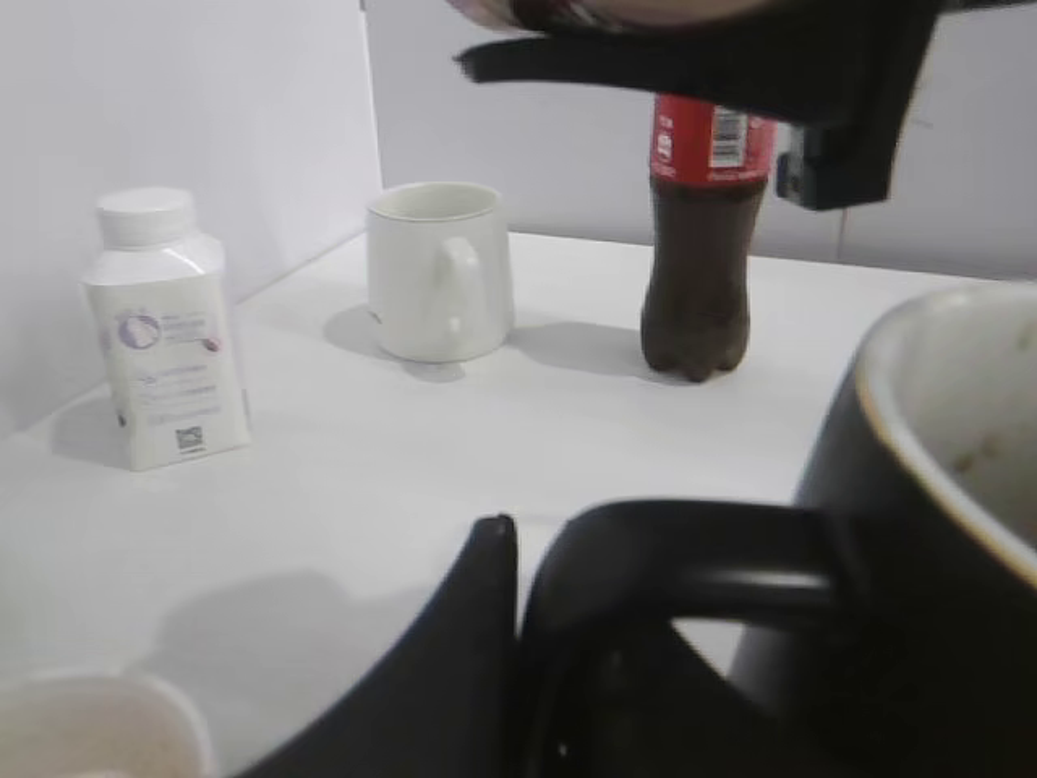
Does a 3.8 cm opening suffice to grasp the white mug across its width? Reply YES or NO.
NO
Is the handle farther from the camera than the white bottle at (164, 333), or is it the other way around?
The white bottle
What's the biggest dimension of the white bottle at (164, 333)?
12.9 cm
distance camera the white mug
44.8 cm
